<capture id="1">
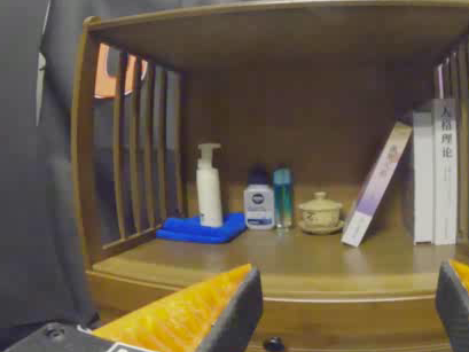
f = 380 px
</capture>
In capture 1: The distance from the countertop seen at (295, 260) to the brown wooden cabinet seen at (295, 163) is 0.28 m.
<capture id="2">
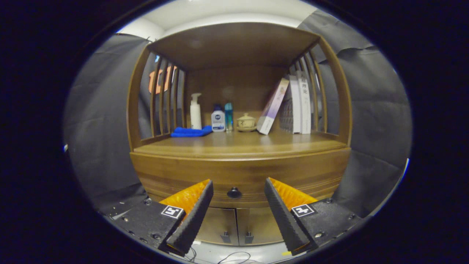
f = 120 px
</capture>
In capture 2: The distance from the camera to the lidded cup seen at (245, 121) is 0.48 m.
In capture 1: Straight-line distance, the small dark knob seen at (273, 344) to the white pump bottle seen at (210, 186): 0.41 m.
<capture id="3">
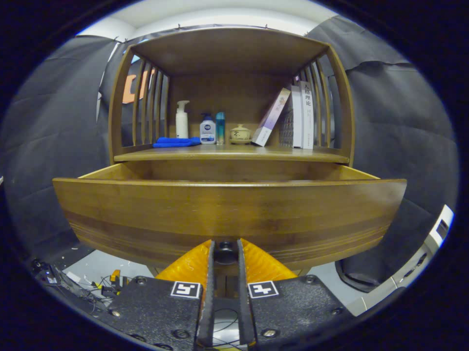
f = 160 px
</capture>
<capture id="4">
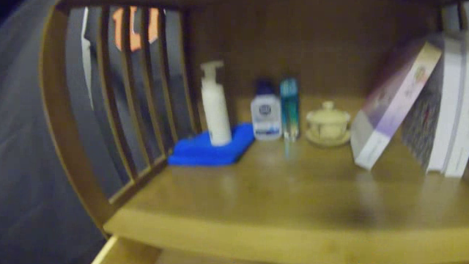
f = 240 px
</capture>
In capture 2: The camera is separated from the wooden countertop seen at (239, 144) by 0.29 m.
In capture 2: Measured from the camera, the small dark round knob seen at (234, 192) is 0.20 m away.
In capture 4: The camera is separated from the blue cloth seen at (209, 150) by 0.44 m.
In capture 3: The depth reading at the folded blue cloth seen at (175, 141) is 0.50 m.
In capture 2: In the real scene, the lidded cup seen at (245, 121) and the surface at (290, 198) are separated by 0.41 m, point to point.
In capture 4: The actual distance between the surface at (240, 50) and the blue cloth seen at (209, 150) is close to 0.25 m.
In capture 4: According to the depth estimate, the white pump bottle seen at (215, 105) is 0.47 m from the camera.
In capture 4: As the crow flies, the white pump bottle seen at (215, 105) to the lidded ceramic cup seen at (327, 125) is 0.22 m.
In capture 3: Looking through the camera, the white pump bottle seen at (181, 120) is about 0.54 m away.
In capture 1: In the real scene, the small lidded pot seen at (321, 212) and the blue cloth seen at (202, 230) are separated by 0.23 m, point to point.
